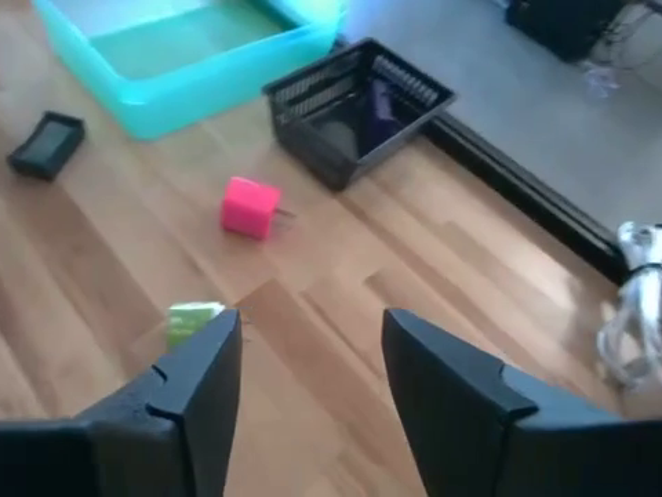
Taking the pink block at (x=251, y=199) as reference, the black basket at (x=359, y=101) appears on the right side in the photo.
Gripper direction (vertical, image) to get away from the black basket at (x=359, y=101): down.
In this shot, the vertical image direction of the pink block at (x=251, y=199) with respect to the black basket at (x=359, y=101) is down.
